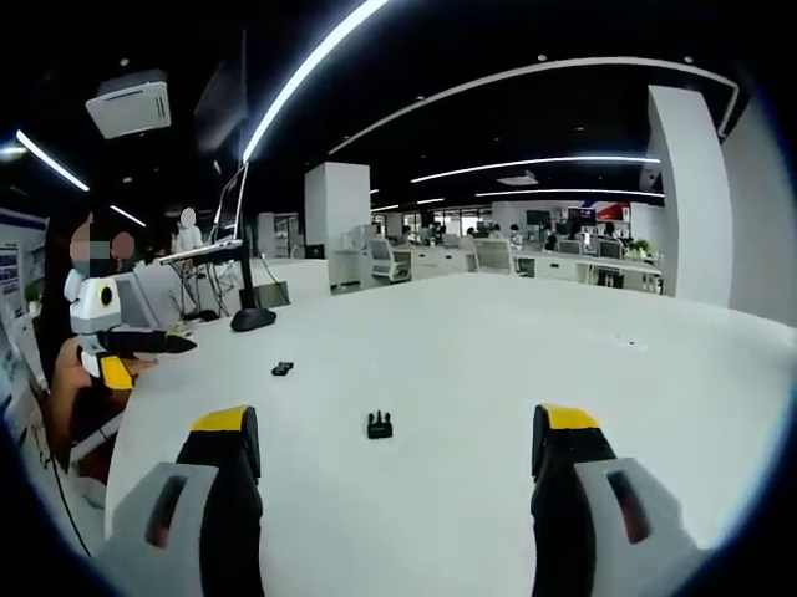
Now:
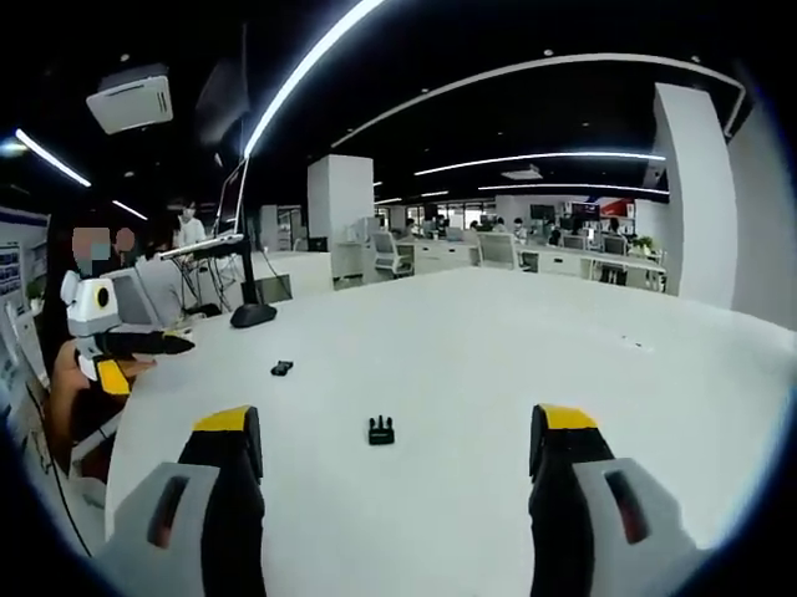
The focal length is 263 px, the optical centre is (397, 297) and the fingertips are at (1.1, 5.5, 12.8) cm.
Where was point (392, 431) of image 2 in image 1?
[390, 425]
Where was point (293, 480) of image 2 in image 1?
[291, 478]
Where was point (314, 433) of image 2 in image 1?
[313, 429]
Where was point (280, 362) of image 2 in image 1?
[281, 363]
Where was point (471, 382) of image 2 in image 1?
[467, 381]
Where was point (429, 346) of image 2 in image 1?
[425, 347]
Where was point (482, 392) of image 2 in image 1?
[478, 390]
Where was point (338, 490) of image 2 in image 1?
[337, 483]
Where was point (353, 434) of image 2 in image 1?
[351, 430]
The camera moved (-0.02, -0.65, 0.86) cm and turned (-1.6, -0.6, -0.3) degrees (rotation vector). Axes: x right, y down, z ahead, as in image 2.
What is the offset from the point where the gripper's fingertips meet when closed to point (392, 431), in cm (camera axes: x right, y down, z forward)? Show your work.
Same point in image 1: (390, 425)
Lens distortion: too large to triangulate
Depth ≈ 18.9 cm
Right of the camera ≈ -0.4 cm
Down from the camera ≈ 10.6 cm
Offset = (right, down, depth) - fingertips = (-0.4, 10.6, 18.9) - (1.1, 5.5, 12.8) = (-1.5, 5.1, 6.1) cm
Between the fingers? no
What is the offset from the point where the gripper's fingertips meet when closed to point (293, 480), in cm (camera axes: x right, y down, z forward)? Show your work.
Same point in image 1: (291, 478)
Lens distortion: too large to triangulate
Depth ≈ 14.3 cm
Right of the camera ≈ -7.5 cm
Down from the camera ≈ 13.1 cm
Offset = (right, down, depth) - fingertips = (-7.5, 13.1, 14.3) - (1.1, 5.5, 12.8) = (-8.6, 7.6, 1.5) cm
Between the fingers? no
